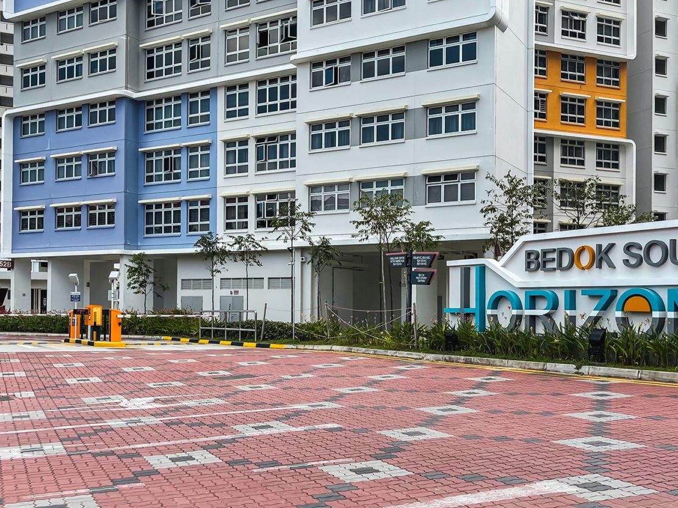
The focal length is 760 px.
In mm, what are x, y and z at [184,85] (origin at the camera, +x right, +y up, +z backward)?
(-8800, 9571, -43042)

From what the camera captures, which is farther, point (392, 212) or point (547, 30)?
point (547, 30)

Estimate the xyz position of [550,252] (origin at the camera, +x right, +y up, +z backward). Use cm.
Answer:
(564, 1, -2079)

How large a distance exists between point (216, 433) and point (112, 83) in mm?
38484

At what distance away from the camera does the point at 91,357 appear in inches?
847

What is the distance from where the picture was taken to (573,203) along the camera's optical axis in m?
36.4

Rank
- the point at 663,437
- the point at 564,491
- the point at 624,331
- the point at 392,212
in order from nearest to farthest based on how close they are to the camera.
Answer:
the point at 564,491
the point at 663,437
the point at 624,331
the point at 392,212

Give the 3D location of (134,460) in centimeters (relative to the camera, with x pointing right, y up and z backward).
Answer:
(-227, -230, -817)

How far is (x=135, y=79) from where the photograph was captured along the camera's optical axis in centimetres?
4481

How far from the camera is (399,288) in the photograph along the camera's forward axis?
39.8m

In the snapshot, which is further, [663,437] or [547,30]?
[547,30]

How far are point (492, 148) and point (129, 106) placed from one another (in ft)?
73.6

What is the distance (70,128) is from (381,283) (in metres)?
21.4

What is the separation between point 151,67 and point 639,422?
39935 millimetres

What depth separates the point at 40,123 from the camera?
156ft

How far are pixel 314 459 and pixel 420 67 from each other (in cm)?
2908

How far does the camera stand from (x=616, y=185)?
150 ft

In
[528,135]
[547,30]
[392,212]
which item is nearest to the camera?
[392,212]

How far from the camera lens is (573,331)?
19.3 m

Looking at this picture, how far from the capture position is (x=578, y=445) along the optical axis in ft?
30.0

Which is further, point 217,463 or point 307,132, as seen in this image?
point 307,132

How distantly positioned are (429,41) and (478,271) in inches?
624

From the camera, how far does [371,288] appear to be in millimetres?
43017
